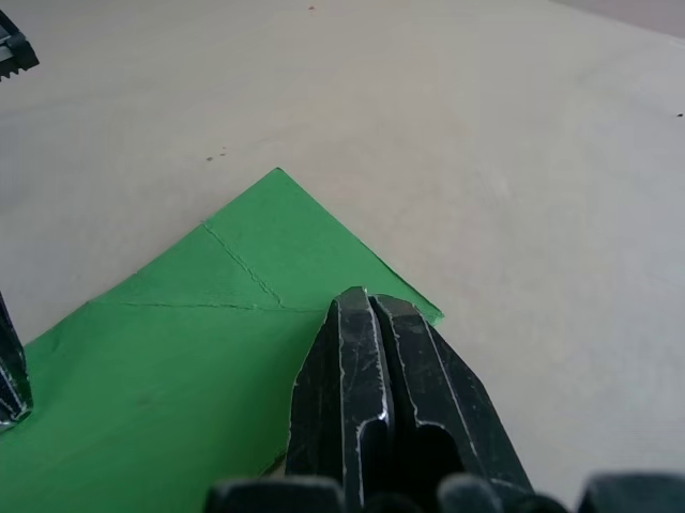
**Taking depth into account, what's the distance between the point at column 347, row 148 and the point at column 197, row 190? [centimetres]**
about 5.2 cm

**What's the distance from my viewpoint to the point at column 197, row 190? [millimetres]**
about 139 mm

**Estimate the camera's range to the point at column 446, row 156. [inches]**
about 5.3 in

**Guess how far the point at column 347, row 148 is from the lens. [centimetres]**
about 14.3 cm

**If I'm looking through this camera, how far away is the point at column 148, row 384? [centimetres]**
about 9.5 cm

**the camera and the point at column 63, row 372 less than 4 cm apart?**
no

